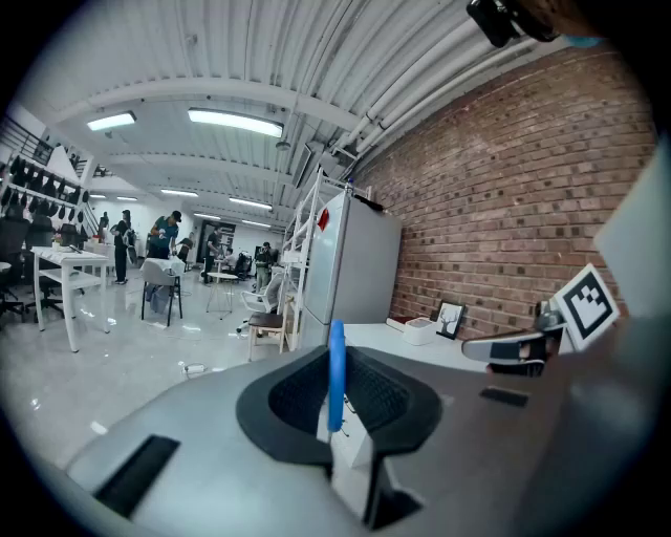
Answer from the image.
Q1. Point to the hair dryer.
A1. no hair dryer visible

Q2. How far away from the viewer does the point at column 193, row 298 sit? Report lengths in m. Roughly is fine.
A2. 2.6 meters

Q3. Give a pixel on the blue handle, and its distance along the optical axis in m.
A3. column 336, row 372, 0.1 meters

Q4. Given the point at column 281, row 206 and the point at column 236, row 314, return the one closer to the camera.
A4. the point at column 236, row 314

